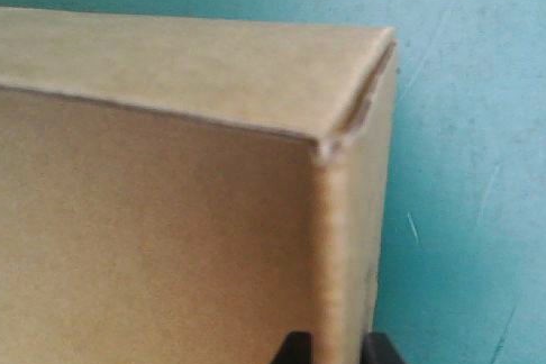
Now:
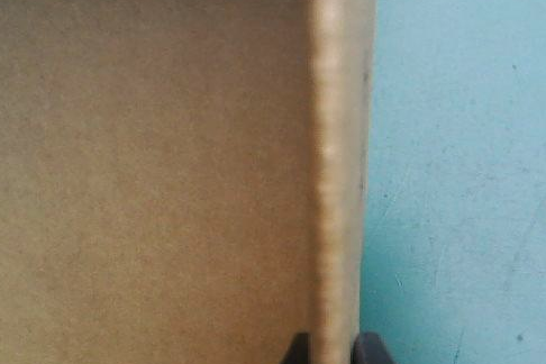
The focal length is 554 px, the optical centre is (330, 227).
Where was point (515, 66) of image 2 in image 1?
out of view
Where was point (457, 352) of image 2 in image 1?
[502, 341]
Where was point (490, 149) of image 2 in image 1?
out of view
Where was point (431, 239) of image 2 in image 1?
[477, 156]
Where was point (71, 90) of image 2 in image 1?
out of view
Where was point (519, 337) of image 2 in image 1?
out of view
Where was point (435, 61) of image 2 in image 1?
out of view
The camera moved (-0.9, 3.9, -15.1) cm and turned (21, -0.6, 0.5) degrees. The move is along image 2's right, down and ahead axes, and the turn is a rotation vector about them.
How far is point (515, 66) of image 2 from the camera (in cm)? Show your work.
Same point in image 1: out of view, so can't triangulate
Depth ≈ 36.0 cm
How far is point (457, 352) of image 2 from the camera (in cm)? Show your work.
Same point in image 1: (502, 341)
Lens distortion: small
Corrected for the turn = (502, 341) rotated by (-21, 0.6, -0.5) degrees = (539, 581)
Parallax in y = 581 - 352 = 229 px
Pixels from centre = 581 - 227 = 354 px
Depth = (focal length × move down - pixels from centre × move ahead) / parallax = (554 × 3.9 - 354 × (-15.1)) / 229 = (2160.6 - (-5345.4)) / 229 = 7506 / 229 = 32.8 cm
